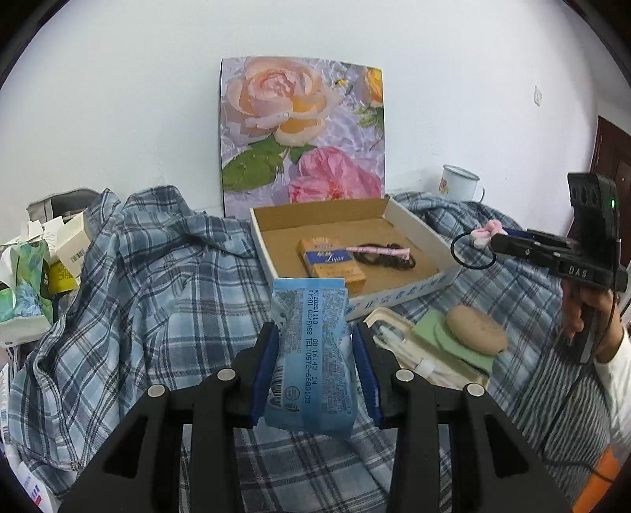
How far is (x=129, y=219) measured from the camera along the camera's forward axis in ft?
0.795

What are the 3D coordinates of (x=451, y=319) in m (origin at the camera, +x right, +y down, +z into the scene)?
(0.135, 0.052, 0.209)

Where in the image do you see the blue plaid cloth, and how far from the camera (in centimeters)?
[150, 276], 25.0 centimeters

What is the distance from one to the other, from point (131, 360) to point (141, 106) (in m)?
0.415

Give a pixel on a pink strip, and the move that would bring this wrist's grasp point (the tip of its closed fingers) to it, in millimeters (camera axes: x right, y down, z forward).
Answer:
[393,252], offset (103, -53, 179)

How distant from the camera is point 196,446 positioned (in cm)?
4.3

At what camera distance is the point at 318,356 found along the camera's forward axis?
0.092 metres

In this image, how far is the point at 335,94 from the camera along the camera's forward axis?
0.347 m

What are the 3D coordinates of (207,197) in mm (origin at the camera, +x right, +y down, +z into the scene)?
(-216, -138, 437)

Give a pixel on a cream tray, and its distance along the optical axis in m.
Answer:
(389, 316), 0.245 m

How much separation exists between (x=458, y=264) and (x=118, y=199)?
0.522 meters

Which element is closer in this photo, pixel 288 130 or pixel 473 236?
pixel 473 236

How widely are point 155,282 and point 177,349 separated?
0.108 m

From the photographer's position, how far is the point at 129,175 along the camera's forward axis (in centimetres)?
33.9

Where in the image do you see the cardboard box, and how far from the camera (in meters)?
[260, 237], 0.264 meters

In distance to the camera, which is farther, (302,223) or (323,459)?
(302,223)

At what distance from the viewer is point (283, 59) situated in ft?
0.978

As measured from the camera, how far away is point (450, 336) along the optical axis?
0.205 m

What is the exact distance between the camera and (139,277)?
0.243 m

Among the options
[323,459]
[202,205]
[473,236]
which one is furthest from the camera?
[202,205]

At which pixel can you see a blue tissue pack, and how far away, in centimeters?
(310, 355), 9.2 centimeters

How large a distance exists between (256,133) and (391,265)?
29.0cm

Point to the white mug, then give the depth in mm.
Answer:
[460,184], 489 mm
